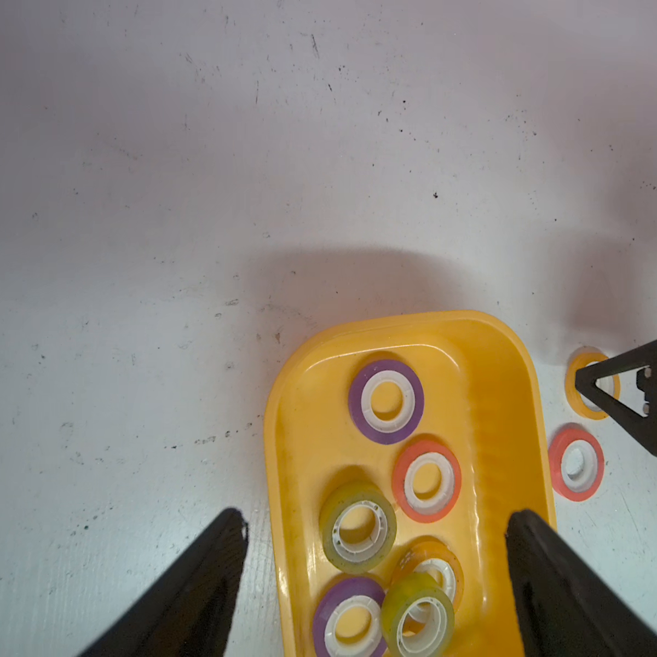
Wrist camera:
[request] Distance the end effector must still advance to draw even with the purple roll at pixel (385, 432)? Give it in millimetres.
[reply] Approx. 134 millimetres.
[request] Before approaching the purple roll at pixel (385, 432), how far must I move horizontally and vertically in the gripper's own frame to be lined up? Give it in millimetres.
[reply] Right by 8 millimetres / down by 90 millimetres.
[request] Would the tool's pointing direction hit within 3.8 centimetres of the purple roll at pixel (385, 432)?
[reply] no
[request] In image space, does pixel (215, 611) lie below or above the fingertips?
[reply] Below.
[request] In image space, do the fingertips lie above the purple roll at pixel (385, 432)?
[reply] No.
